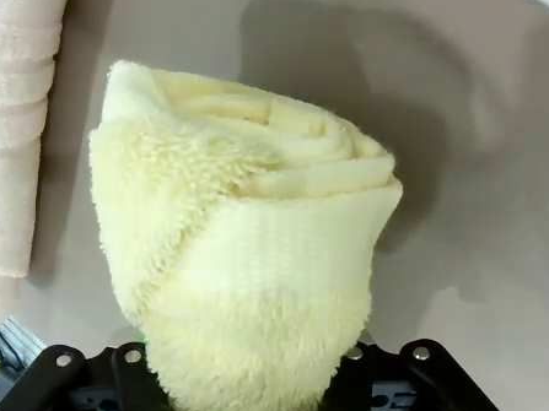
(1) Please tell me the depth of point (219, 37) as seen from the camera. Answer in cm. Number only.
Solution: 15.5
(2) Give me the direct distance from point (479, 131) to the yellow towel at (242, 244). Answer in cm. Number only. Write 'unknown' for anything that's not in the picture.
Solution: 9.3
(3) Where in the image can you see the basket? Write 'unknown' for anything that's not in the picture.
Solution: unknown
